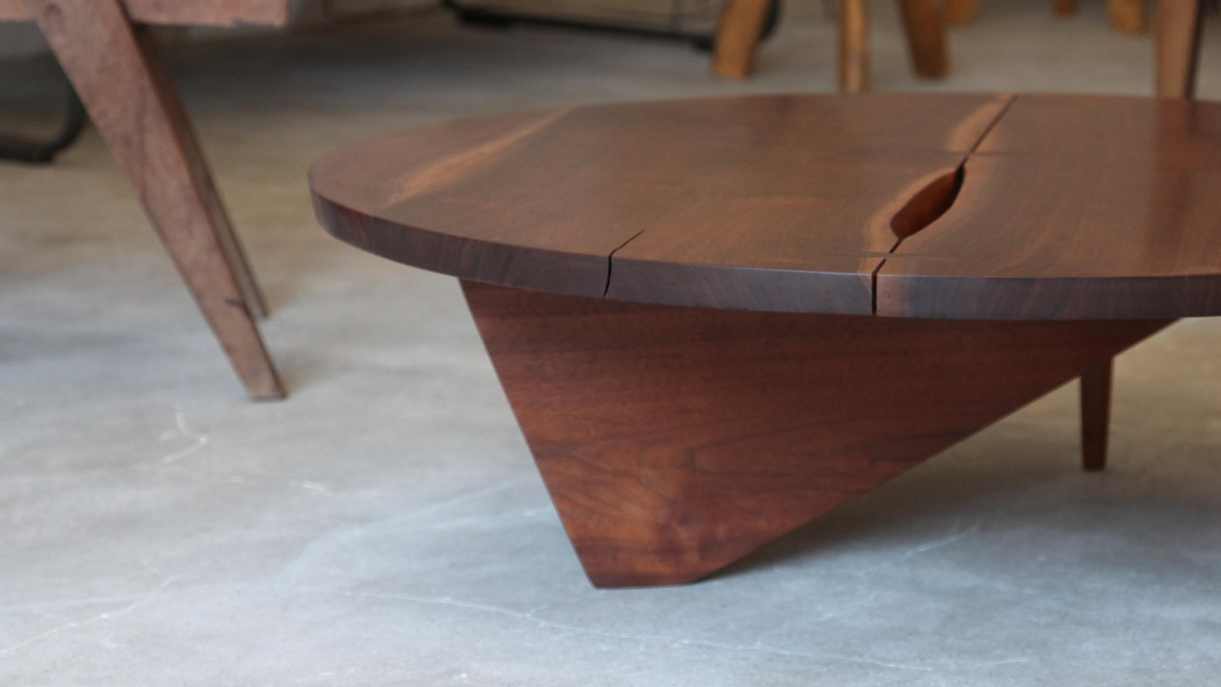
1. Can you tell how far the tapered wooden leg at (746,412) is from the camera? Roughly is fine.
2.8 meters
